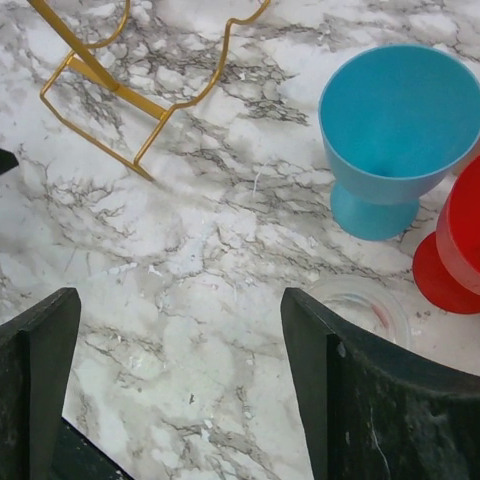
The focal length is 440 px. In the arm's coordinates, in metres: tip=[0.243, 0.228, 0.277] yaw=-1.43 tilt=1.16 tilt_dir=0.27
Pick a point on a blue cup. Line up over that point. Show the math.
Blue cup: at (402, 107)
Spot straight below the gripper: (278, 337)
Offset right in the picture ≈ 0.105 m
Offset up in the picture ≈ 0.137 m
Picture right, in the arm's axes = (cos(yaw), sin(yaw)) = (cos(-1.43), sin(-1.43)) = (0.140, -0.990)
Picture up, in the arm's axes = (-sin(yaw), cos(yaw)) = (0.990, 0.140)
Move = offset right × picture right + offset up × picture up = 0.105 × (0.140, -0.990) + 0.137 × (0.990, 0.140) = (0.150, -0.085) m
New position = tip + move = (0.243, 0.228) + (0.150, -0.085) = (0.393, 0.143) m
Length of the move = √(0.150² + (-0.085)²) = 0.172 m
Lined up before moving (within 0.02 m)? 0.172 ≥ 0.02, so no
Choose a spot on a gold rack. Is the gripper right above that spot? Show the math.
Gold rack: at (146, 105)
Spot straight below the gripper: (278, 337)
Offset right in the picture ≈ -0.107 m
Offset up in the picture ≈ 0.222 m
Picture right, in the arm's axes = (cos(yaw), sin(yaw)) = (cos(-1.43), sin(-1.43)) = (0.140, -0.990)
Picture up, in the arm's axes = (-sin(yaw), cos(yaw)) = (0.990, 0.140)
Move = offset right × picture right + offset up × picture up = -0.107 × (0.140, -0.990) + 0.222 × (0.990, 0.140) = (0.205, 0.137) m
New position = tip + move = (0.243, 0.228) + (0.205, 0.137) = (0.448, 0.365) m
Length of the move = √(0.205² + 0.137²) = 0.247 m
Lined up (within 0.02 m)? 0.247 ≥ 0.02, so no
